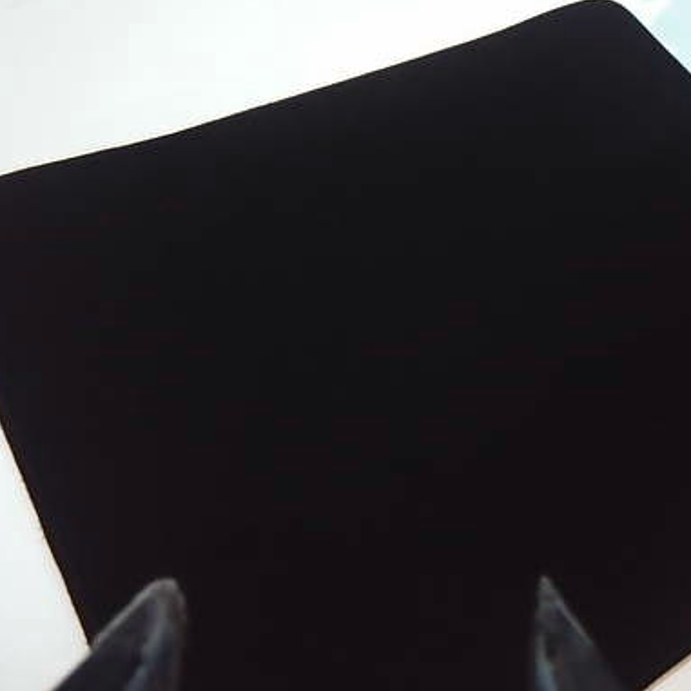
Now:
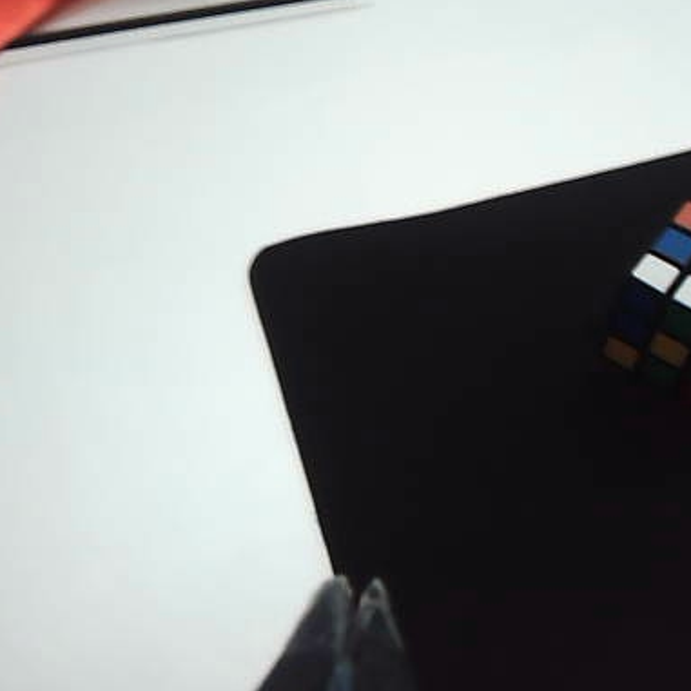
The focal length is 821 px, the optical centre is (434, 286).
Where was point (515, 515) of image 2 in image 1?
[288, 487]
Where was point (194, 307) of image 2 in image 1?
out of view
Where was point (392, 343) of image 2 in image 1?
[123, 300]
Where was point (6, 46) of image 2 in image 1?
out of view
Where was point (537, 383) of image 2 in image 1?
[305, 327]
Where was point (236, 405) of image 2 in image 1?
out of view
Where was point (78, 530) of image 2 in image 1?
out of view
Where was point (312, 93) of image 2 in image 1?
out of view
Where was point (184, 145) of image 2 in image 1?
out of view
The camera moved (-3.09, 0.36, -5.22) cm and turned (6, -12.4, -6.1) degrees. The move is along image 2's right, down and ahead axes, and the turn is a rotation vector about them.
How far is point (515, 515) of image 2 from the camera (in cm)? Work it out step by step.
In image 1: (288, 487)
Lens distortion: small
With the camera's turn undone = (288, 487) rotated by (-6, 12.4, 6.1) degrees = (440, 569)
Parallax in x = 440 − 515 = -75 px
Pixels from centre = 440 − 434 = 6 px
Depth = (focal length × move right − pixels from centre × move ahead) ÷ parallax = (821 × (-3.09) − 6 × (-5.22)) ÷ (-75) = (-2536.89 − (-31.32)) ÷ (-75) = -2505.57 ÷ (-75) = 33.4 cm
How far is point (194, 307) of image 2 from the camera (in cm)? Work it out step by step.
In image 1: out of view, so can't triangulate
Depth by eye ≈ 39.7 cm
